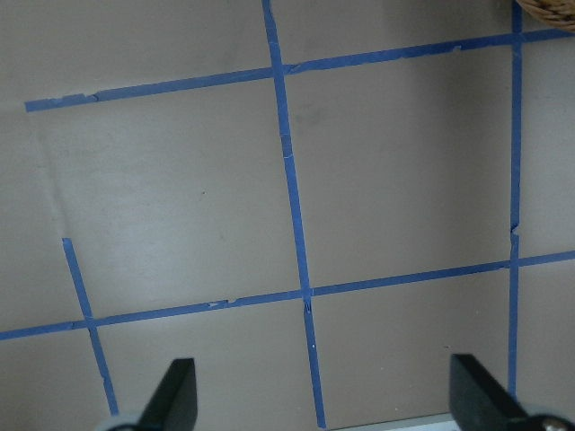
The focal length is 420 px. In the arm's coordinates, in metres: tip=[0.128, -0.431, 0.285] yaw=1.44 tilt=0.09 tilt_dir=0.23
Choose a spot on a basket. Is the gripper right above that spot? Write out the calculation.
Basket: at (558, 18)
Going straight down, the gripper lands at: (292, 216)
Gap right in the picture ≈ 0.216 m
Gap up in the picture ≈ 0.175 m
Picture right, in the arm's axes = (cos(yaw), sin(yaw)) = (cos(1.44), sin(1.44)) = (0.130, 0.991)
Picture up, in the arm's axes = (-sin(yaw), cos(yaw)) = (-0.991, 0.130)
Move = gap right · picture right + gap up · picture up = 0.216 · (0.130, 0.991) + 0.175 · (-0.991, 0.130) = (-0.145, 0.237) m
Target = tip + move = (0.128, -0.431) + (-0.145, 0.237) = (-0.017, -0.194) m
Length of the move = √((-0.145)² + 0.237²) = 0.278 m
Lined up (within 0.02 m)? 0.278 ≥ 0.02, so no
